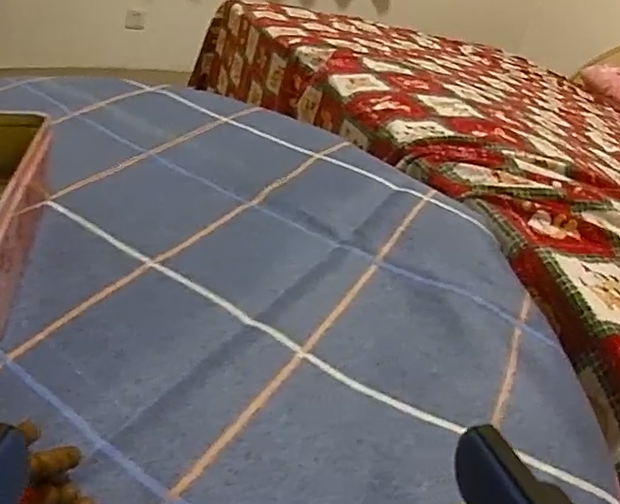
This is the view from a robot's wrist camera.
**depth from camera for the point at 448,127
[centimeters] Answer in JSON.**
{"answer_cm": 60.8}

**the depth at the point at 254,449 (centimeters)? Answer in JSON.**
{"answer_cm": 17.6}

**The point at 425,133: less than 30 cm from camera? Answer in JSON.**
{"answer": false}

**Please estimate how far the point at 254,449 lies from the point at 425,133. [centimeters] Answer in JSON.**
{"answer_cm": 48.8}

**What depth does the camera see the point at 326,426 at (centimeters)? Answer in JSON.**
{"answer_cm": 19.2}

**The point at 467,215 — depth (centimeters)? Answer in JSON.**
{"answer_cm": 36.2}

